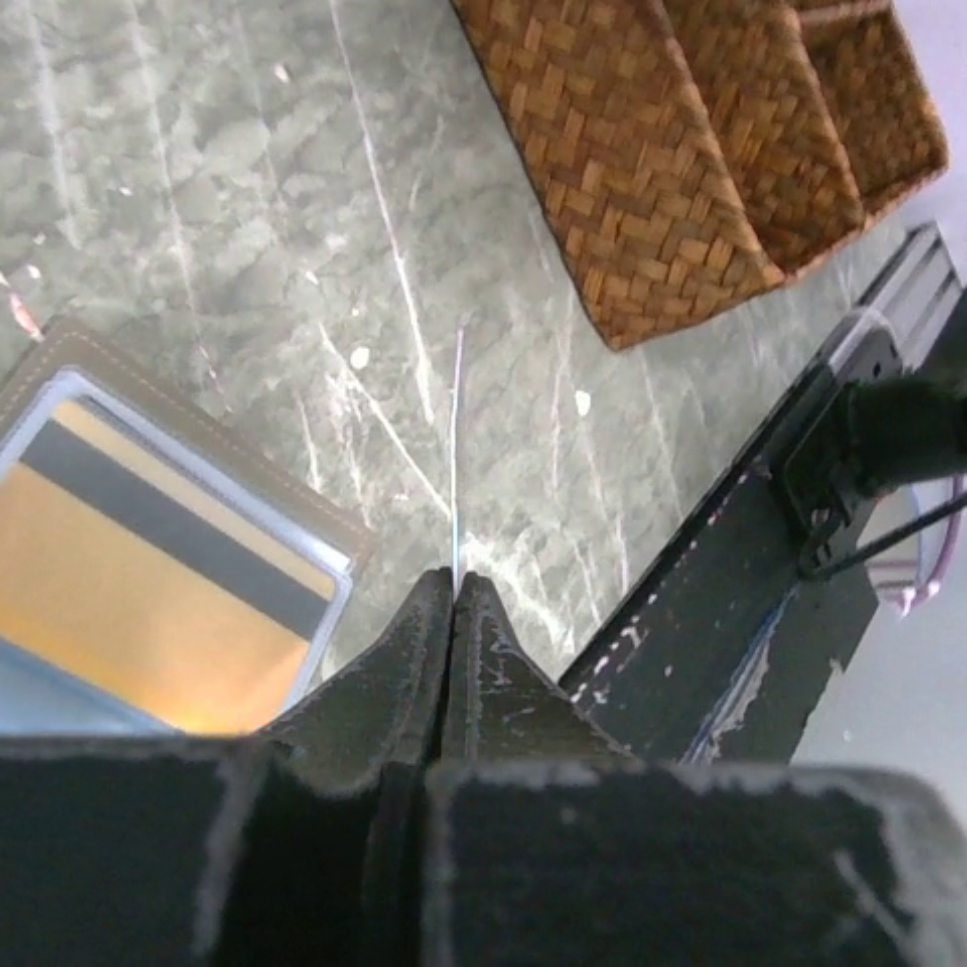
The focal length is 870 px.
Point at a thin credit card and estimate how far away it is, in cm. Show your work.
Position in the image: (105, 569)
Edge pixels: (79, 678), (209, 491)
Span in the image = √((209 - 79)² + (678 - 491)²) = 228 px
Real span ≈ 5.4 cm
Distance = focal length × real span / span in the image = 870 × 5.4 / 228 = 20.6 cm
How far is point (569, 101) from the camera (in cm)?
32.5
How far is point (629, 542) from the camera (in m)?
0.355
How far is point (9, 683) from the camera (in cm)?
18.5
